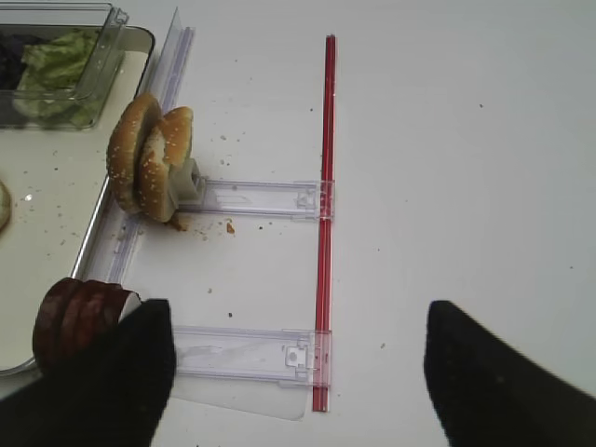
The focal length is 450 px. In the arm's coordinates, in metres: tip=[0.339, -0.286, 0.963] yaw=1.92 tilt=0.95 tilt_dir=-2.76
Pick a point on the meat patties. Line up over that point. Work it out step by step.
Meat patties: pixel (80, 320)
Where the gripper would land: (314, 436)
Gap right in the picture: about -0.136 m
Gap up in the picture: about 0.055 m
Picture right, in the arm's axes = (cos(yaw), sin(yaw)) = (cos(1.92), sin(1.92)) = (-0.342, 0.940)
Picture up, in the arm's axes = (-sin(yaw), cos(yaw)) = (-0.940, -0.342)
Move = gap right * picture right + gap up * picture up = -0.136 * (-0.342, 0.940) + 0.055 * (-0.940, -0.342) = (-0.005, -0.147) m
New position = tip + move = (0.339, -0.286) + (-0.005, -0.147) = (0.334, -0.433) m
Distance to move = sqrt((-0.005)^2 + (-0.147)^2) = 0.147 m
Already lined up (within 0.02 m)? 0.147 >= 0.02, so no
